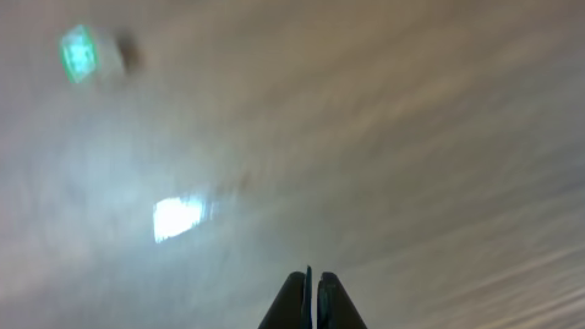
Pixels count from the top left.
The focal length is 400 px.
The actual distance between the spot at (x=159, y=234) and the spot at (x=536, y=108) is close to 29 cm.
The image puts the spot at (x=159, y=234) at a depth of 32 cm.
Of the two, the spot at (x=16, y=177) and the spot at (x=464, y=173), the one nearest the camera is the spot at (x=464, y=173).
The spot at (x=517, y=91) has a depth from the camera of 25 cm.
